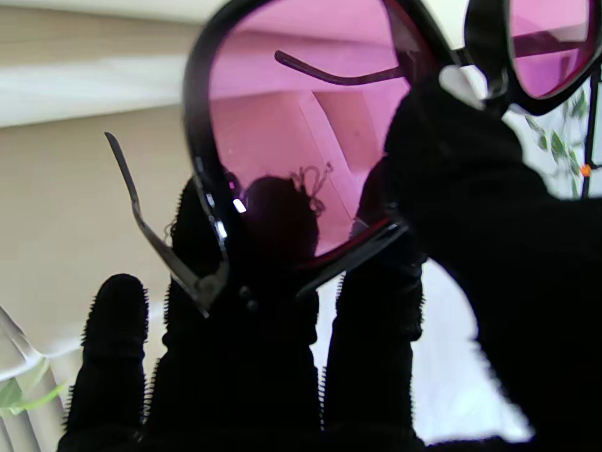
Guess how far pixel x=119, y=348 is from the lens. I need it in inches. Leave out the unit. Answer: 5
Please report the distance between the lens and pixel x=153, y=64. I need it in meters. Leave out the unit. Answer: 0.33
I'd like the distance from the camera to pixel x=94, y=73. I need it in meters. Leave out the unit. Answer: 0.30
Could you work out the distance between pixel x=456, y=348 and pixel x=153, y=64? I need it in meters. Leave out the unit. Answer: 0.62
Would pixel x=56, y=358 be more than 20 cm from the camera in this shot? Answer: yep
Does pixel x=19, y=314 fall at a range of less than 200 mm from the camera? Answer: nope
